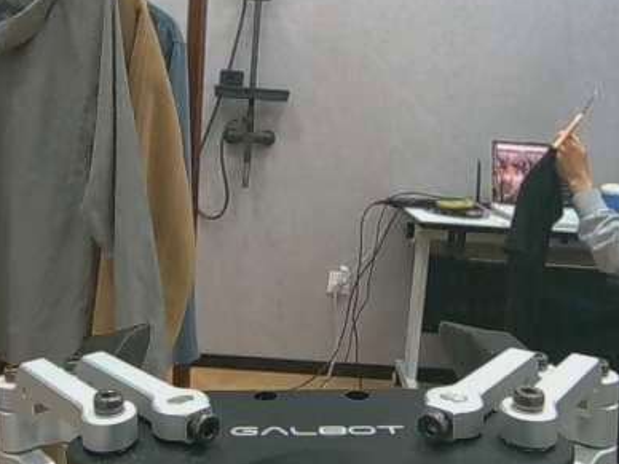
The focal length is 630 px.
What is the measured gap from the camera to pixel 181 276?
1064 millimetres

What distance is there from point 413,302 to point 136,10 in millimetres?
1593

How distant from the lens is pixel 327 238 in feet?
8.135

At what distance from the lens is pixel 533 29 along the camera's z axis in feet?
7.804

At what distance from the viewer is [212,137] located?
237.3 centimetres

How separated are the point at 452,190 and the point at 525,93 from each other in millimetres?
458

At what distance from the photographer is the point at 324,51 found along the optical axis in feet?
7.704

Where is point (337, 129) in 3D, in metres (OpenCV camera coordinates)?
(0.105, -0.391, 2.405)

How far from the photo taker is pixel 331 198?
2.452 m

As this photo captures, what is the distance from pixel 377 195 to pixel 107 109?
160.0 centimetres

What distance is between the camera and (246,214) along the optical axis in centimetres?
244.3

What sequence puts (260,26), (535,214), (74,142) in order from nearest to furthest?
(74,142), (535,214), (260,26)

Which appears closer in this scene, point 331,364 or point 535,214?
point 535,214

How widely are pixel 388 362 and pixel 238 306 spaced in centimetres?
63.4

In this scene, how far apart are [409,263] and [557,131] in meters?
0.750

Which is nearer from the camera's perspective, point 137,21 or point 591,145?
point 137,21

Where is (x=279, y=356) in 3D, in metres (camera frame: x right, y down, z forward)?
(-0.121, 0.497, 2.557)

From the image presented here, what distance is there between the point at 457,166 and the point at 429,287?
0.492 meters

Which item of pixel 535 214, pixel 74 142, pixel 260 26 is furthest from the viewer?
pixel 260 26

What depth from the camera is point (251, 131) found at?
2316mm

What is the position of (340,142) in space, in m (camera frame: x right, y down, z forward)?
(0.117, -0.343, 2.415)

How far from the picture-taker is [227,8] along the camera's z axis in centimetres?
229.7

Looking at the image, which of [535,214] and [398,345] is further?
[398,345]
